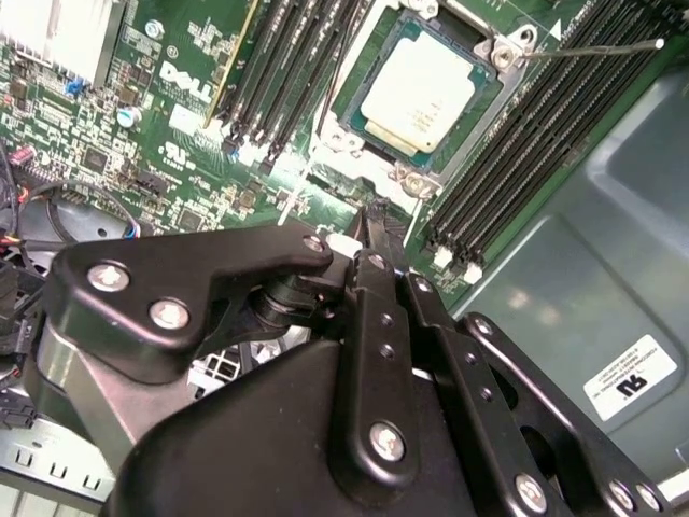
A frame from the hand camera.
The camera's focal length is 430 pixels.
open gripper how much for the small printed white sticker at (644,365) in centimeters? Digits only.
=> 1.4
Roughly how far is the small printed white sticker at (644,365) from the motherboard at (228,113) in the actual scene in centimeters? Digits only.
=> 19.8
Work out how long the small printed white sticker at (644,365) is. Use centimeters. Digits only.
=> 2.9
